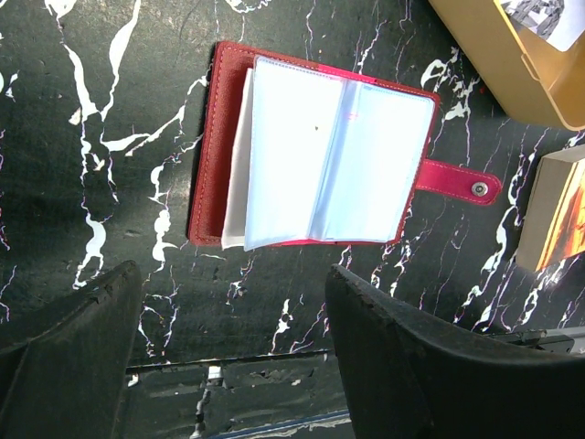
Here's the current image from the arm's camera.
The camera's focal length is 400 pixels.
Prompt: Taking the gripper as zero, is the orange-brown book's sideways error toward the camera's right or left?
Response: Right

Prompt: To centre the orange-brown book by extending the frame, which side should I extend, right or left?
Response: Right

